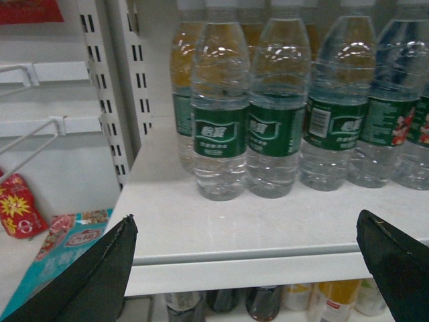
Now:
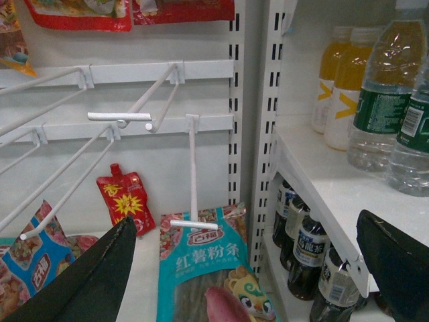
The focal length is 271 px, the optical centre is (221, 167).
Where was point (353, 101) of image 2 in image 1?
hidden
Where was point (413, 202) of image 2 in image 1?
[206, 206]
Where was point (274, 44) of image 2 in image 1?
[133, 45]
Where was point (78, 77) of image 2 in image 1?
out of view
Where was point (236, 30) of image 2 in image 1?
[92, 31]
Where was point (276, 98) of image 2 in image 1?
[147, 99]
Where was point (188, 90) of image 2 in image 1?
[54, 92]
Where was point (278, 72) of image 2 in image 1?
[143, 73]
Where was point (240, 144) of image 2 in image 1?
[123, 146]
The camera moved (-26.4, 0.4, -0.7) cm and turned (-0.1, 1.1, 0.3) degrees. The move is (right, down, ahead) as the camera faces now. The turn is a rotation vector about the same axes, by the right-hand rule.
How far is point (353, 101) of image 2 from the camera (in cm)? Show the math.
Match in image 1: hidden, so can't triangulate
Depth by eye ≈ 41.2 cm
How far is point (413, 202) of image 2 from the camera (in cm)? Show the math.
Match in image 1: (206, 206)
Lens distortion: small
Corrected for the turn = (206, 206) rotated by (0.1, -1.1, -0.3) degrees = (201, 206)
Disparity in x = 201 − 413 = -212 px
Pixels from centre = 201 − 221 = -20 px
Depth = (focal length × move right − pixels from centre × move ahead) / disparity = (271 × (-26.4) − (-20) × (-0.7)) / (-212) = (-7154.4 − 14) / (-212) = -7168.4 / (-212) = 33.8 cm
